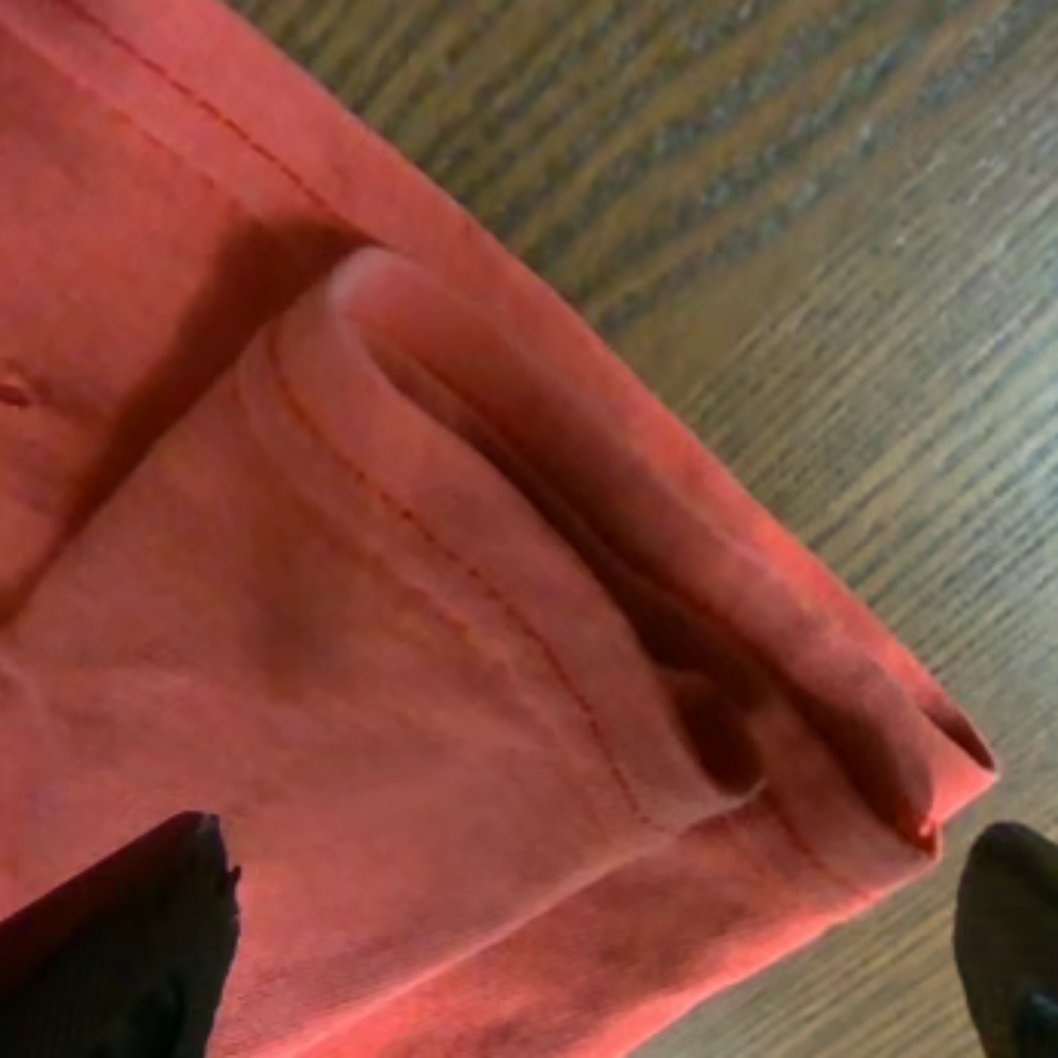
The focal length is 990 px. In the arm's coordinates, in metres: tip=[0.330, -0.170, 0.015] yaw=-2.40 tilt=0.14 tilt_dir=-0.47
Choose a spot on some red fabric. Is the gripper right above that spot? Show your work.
Red fabric: at (172, 507)
Spot straight below the gripper: (599, 793)
Offset right in the picture ≈ -0.046 m
Offset up in the picture ≈ 0.030 m
Picture right, in the arm's axes = (cos(yaw), sin(yaw)) = (cos(-2.40), sin(-2.40)) = (-0.737, -0.675)
Picture up, in the arm's axes = (-sin(yaw), cos(yaw)) = (0.675, -0.737)
Move = offset right · picture right + offset up · picture up = -0.046 · (-0.737, -0.675) + 0.030 · (0.675, -0.737) = (0.054, 0.009) m
New position = tip + move = (0.330, -0.170) + (0.054, 0.009) = (0.384, -0.161) m
Distance to move = √(0.054² + 0.009²) = 0.055 m
Lined up (within 0.02 m)? 0.055 ≥ 0.02, so no
